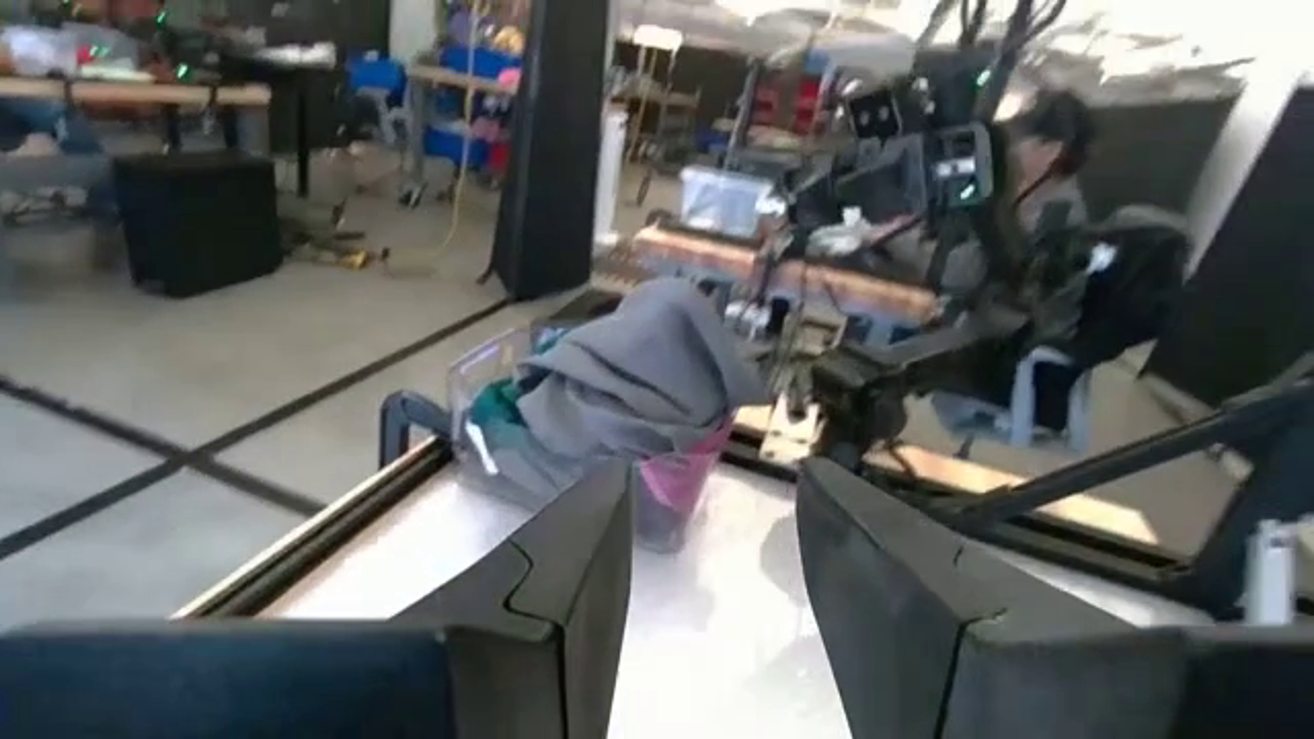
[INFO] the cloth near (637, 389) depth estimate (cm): 54
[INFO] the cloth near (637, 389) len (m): 0.24
